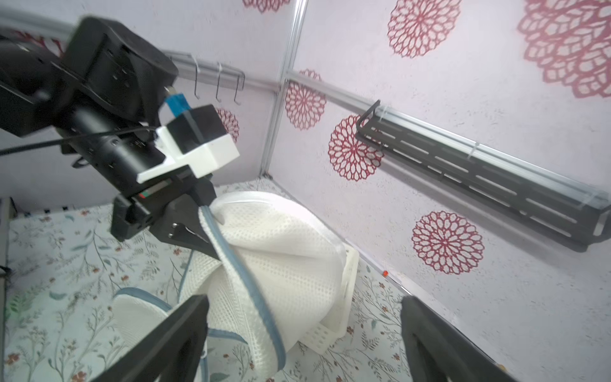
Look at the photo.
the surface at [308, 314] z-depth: 19 cm
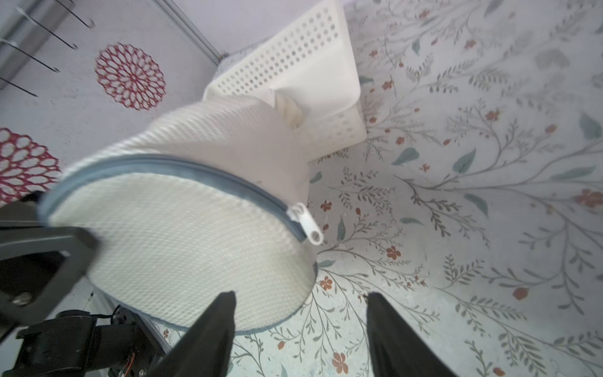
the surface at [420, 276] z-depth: 23 cm
